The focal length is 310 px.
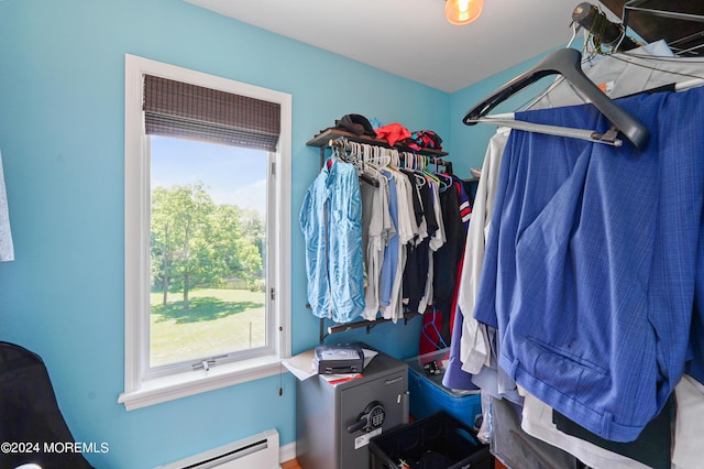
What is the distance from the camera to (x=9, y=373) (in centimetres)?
112

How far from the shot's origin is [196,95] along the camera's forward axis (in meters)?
1.61

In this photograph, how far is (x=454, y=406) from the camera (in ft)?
5.90

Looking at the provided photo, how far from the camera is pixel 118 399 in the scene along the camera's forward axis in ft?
4.75

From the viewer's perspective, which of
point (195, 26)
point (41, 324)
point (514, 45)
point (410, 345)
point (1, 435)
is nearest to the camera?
point (1, 435)

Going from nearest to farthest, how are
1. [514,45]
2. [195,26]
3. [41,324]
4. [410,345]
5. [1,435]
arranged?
[1,435] < [41,324] < [195,26] < [514,45] < [410,345]

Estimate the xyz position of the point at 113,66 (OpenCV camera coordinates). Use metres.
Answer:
(-1.11, -0.78, 1.44)

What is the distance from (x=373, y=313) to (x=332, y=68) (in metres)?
1.59

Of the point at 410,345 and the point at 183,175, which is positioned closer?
the point at 183,175

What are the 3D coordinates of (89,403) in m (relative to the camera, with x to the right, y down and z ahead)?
(-1.19, 0.77, 1.40)

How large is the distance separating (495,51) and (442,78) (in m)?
0.45

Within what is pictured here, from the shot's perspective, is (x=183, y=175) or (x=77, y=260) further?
(x=183, y=175)

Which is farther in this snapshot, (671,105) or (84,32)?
(84,32)

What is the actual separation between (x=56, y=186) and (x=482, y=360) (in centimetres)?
180

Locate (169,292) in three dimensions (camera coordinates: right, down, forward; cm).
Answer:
(-98, 31, 166)

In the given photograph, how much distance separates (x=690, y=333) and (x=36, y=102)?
7.13ft

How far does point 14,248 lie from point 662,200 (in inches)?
81.3

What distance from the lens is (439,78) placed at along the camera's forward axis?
240 centimetres

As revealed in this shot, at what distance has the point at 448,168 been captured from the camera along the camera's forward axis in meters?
2.09

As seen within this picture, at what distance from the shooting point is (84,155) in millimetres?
1393

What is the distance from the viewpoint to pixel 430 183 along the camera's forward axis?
69.9 inches

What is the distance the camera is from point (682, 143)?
0.51m

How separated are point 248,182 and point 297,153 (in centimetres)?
35
